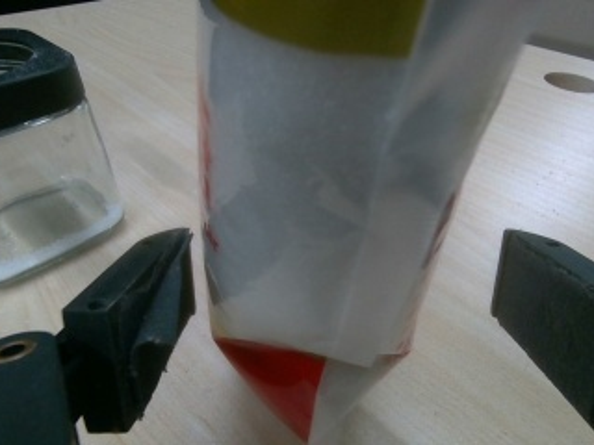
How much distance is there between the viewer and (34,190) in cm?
16.8

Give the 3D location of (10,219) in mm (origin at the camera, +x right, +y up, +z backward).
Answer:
(-118, 1, -167)

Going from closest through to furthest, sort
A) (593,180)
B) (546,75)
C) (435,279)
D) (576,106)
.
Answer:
(435,279) < (593,180) < (576,106) < (546,75)

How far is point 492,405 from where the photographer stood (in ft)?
0.471

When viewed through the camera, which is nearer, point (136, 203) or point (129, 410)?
point (129, 410)

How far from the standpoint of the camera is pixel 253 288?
0.276 feet

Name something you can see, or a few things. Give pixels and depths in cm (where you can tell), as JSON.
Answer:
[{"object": "pouch", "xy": [331, 186]}, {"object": "jar", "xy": [4, 175], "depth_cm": 15.7}]

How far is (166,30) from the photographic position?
45.3 centimetres

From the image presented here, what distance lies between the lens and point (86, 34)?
0.439m

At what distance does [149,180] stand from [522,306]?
211mm

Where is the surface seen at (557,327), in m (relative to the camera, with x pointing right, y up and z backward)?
(0.051, -0.021, -0.077)

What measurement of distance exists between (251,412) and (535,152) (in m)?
0.254

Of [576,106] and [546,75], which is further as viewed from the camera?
[546,75]

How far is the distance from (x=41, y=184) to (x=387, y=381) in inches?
6.31

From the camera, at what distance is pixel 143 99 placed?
1.065 ft

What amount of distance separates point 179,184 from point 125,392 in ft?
0.606

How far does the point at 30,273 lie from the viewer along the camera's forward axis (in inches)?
7.27

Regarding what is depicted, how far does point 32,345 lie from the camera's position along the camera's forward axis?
2.42 inches
